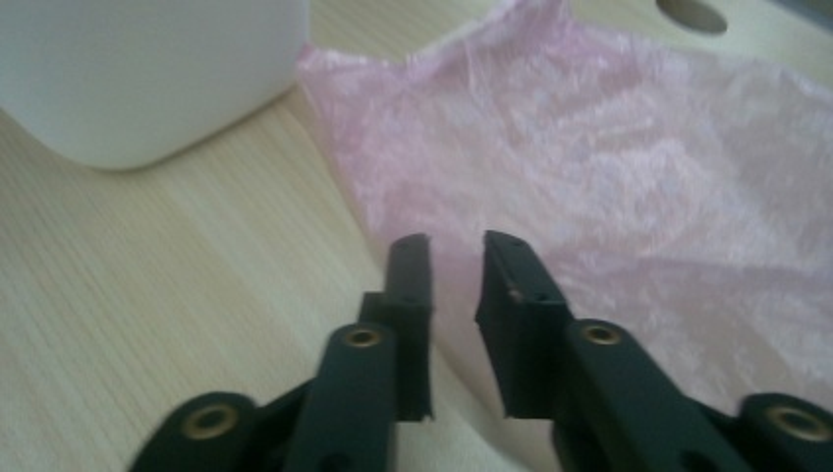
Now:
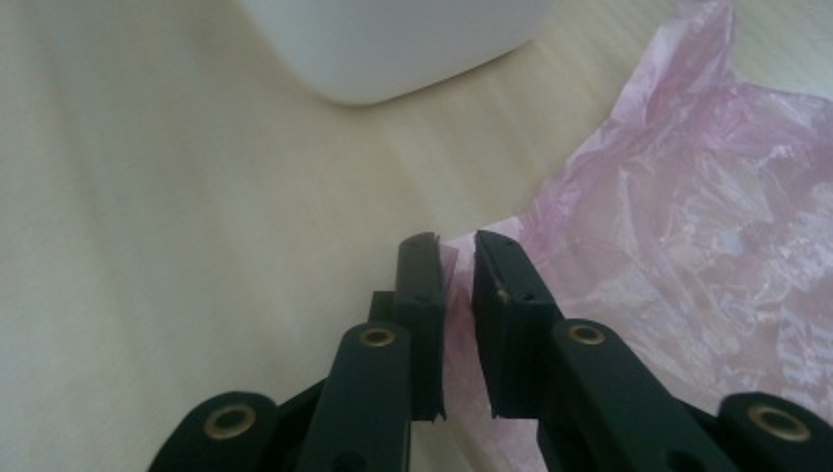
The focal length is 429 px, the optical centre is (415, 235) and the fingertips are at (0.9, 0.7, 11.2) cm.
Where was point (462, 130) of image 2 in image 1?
[243, 168]
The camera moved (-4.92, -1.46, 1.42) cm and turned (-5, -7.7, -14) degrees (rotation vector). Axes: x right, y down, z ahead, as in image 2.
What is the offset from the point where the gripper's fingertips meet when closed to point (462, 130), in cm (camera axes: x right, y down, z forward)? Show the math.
Match in image 1: (243, 168)
Lens distortion: small
With the camera's turn undone = (243, 168) rotated by (5, 7.7, 14) degrees = (329, 101)
Parallax in x = 329 - 462 = -133 px
Pixels from centre = 329 - 415 = -86 px
Depth = (focal length * move right - pixels from centre * move ahead) / parallax = (429 * (-4.92) - (-86) * 1.42) / (-133) = (-2110.68 - (-122.12)) / (-133) = -1988.56 / (-133) = 15.0 cm
Right of the camera = (x - centre x) * depth / focal length = (462 - 415) * 15.0 / 429 = 1.6 cm
Down from the camera = (y - centre y) * depth / focal length = (130 - 235) * 15.0 / 429 = -3.7 cm
Offset = (right, down, depth) - fingertips = (1.6, -3.7, 15.0) - (0.9, 0.7, 11.2) = (0.7, -4.4, 3.8) cm
Is that point where the fingertips would close? no
